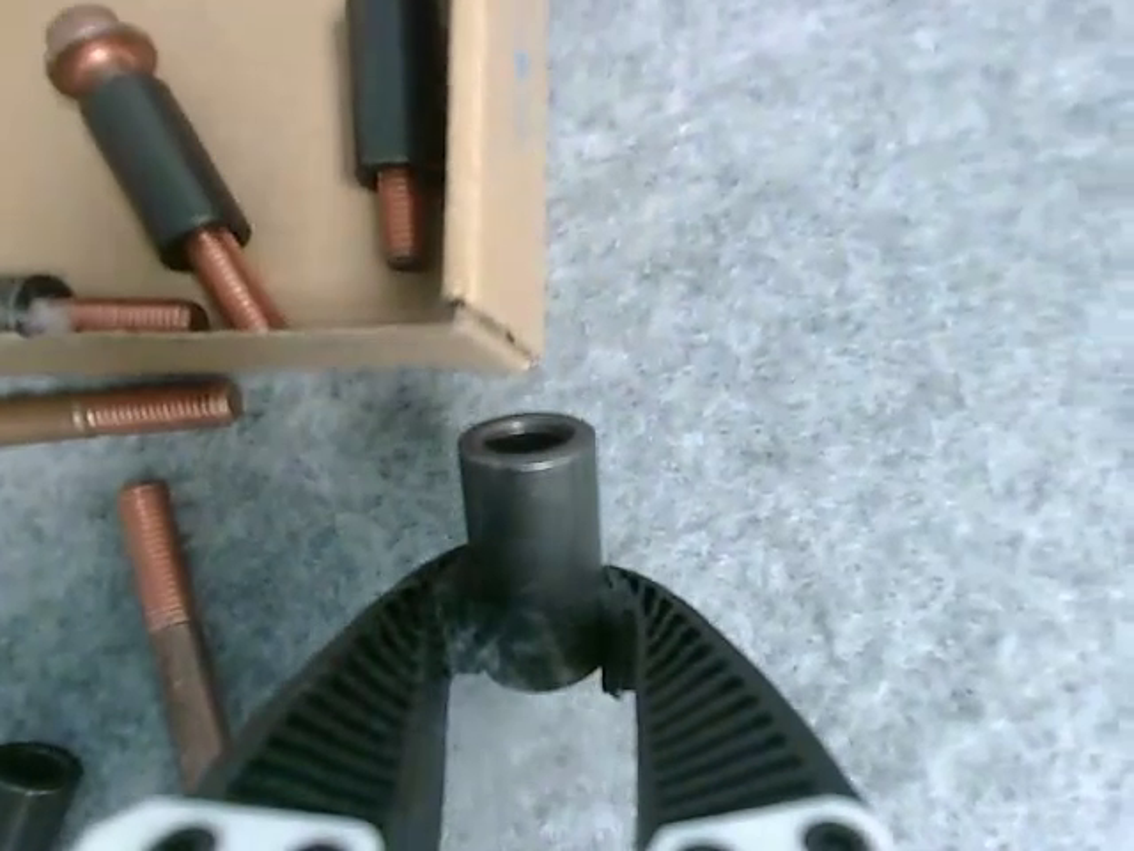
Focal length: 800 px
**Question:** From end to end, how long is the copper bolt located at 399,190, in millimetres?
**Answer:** 19 mm

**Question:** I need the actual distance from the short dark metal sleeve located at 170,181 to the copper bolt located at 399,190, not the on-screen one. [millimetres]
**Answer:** 43 mm

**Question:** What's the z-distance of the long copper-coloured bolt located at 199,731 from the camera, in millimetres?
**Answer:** 154 mm

